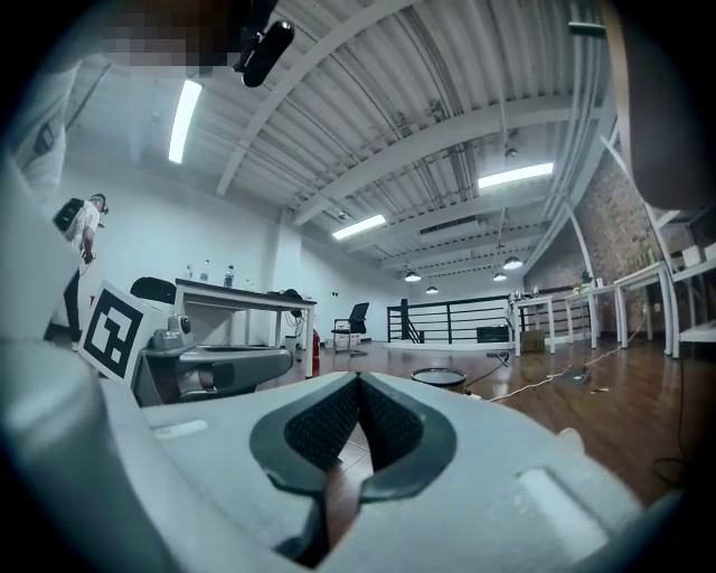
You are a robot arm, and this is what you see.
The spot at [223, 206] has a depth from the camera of 2.42 metres.
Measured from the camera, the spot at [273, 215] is 3.24 metres away.
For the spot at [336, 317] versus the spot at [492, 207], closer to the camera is the spot at [492, 207].
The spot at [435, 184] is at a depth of 2.74 metres.
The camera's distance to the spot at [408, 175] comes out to 2.59 metres.
